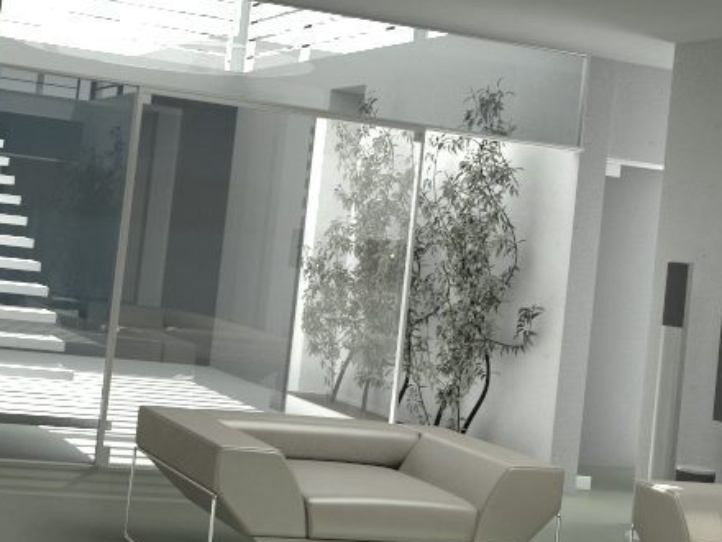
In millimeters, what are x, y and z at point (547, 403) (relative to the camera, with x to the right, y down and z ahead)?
(1133, 805, 9335)

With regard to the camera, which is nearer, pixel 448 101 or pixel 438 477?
pixel 438 477

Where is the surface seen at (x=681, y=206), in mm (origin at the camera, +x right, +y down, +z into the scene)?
(1752, -369, 8318)

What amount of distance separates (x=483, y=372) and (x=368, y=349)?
4.34 feet

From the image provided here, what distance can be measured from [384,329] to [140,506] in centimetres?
218

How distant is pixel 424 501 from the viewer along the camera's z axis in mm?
5757

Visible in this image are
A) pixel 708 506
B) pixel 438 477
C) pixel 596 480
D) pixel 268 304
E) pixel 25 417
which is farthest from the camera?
pixel 596 480

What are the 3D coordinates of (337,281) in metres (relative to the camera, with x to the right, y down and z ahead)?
(-0.14, 0.06, 8.52)

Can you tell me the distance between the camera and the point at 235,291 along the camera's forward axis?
8.26 meters

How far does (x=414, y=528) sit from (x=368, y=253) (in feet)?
10.1

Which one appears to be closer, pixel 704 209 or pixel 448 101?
pixel 704 209

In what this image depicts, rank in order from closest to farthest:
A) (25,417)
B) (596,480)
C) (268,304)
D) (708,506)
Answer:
(708,506), (25,417), (268,304), (596,480)

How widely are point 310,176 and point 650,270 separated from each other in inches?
101

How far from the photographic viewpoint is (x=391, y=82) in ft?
28.4

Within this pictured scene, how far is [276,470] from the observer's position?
546cm

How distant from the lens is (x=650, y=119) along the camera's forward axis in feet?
31.1

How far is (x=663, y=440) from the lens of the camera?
7.89m

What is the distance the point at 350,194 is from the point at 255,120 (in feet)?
2.40

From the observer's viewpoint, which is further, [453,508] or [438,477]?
[438,477]

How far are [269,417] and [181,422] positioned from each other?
586 millimetres

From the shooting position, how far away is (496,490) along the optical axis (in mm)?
5874

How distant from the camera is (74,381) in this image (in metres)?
7.92

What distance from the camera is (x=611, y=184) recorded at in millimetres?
9573
